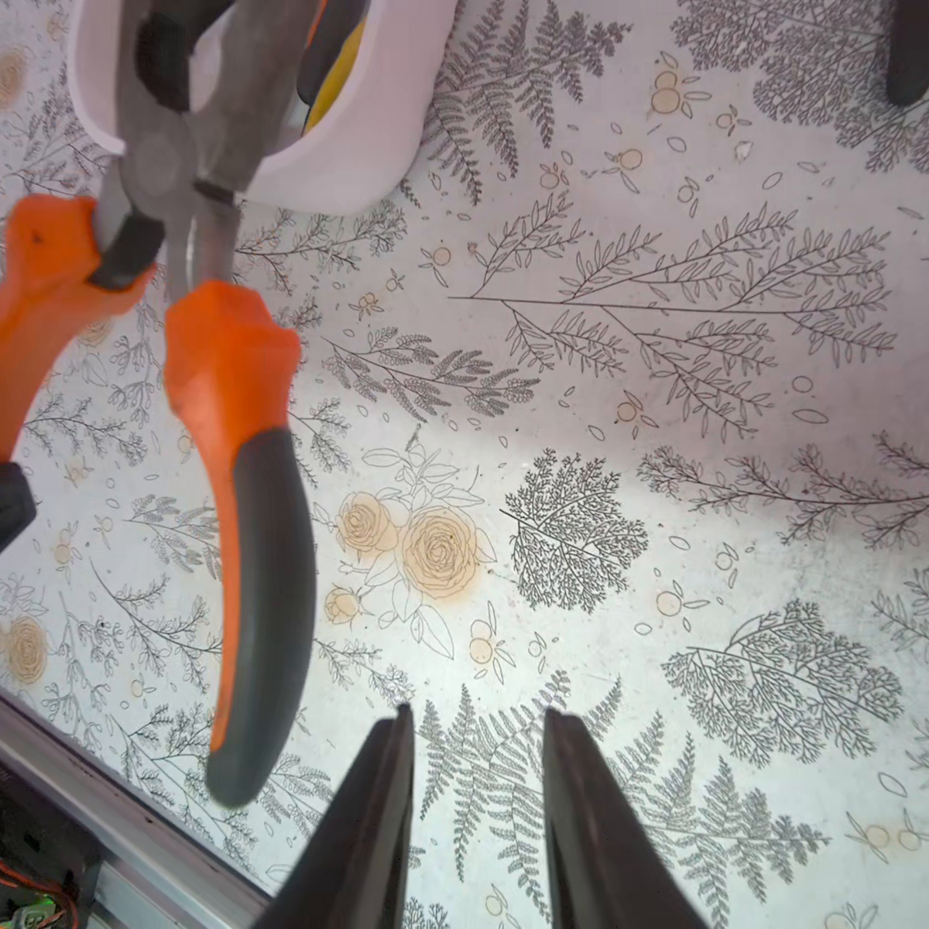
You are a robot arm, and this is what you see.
Query: How far would my fingertips travel in a straight line to get to the pliers @ [82, 246] (cm)? A rough figure will do. Digits only.
Result: 11
